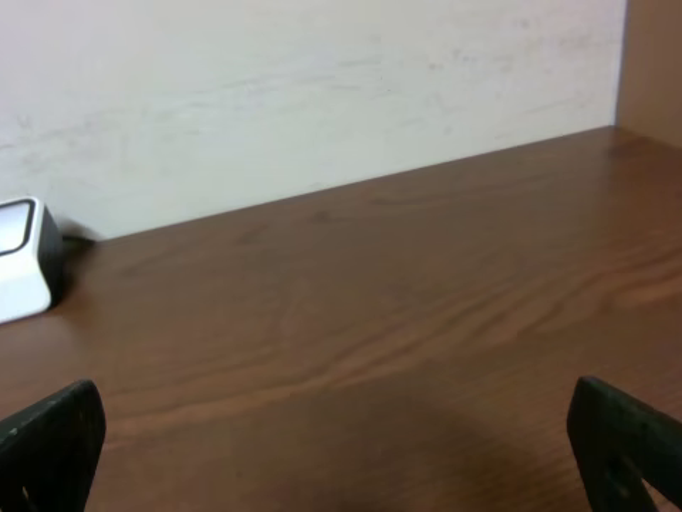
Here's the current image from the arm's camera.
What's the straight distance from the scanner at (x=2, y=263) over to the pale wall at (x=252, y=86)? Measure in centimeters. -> Around 32.2 centimeters, point to point.
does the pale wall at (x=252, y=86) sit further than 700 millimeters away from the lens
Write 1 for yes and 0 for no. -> 0
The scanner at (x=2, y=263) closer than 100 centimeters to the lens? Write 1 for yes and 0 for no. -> 1
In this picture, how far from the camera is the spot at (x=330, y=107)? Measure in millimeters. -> Roughly 573 millimeters.
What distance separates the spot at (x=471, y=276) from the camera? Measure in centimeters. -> About 40.7 centimeters.
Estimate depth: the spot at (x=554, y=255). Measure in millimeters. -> 416 millimeters, roughly.
